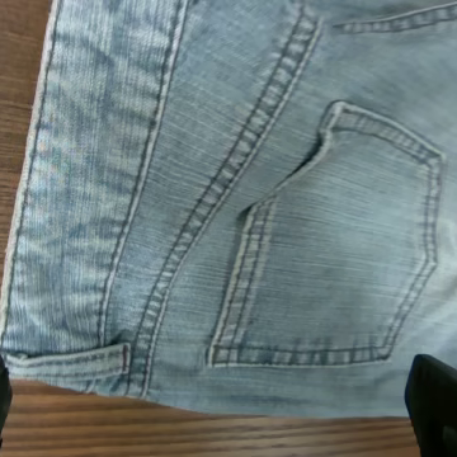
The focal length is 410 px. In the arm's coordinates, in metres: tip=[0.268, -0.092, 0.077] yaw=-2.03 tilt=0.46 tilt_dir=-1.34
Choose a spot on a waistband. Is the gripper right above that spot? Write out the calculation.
Waistband: pixel (90, 179)
Where the gripper would land: (142, 284)
Offset right in the picture ≈ -0.019 m
Offset up in the picture ≈ 0.043 m
Picture right, in the arm's axes = (cos(yaw), sin(yaw)) = (cos(-2.03), sin(-2.03)) = (-0.443, -0.896)
Picture up, in the arm's axes = (-sin(yaw), cos(yaw)) = (0.896, -0.443)
Move = offset right × picture right + offset up × picture up = -0.019 × (-0.443, -0.896) + 0.043 × (0.896, -0.443) = (0.047, -0.002) m
Goal = tip + move = (0.268, -0.092) + (0.047, -0.002) = (0.315, -0.094) m
Distance to move = √(0.047² + (-0.002)²) = 0.047 m
Lined up (within 0.02 m)? 0.047 ≥ 0.02, so no
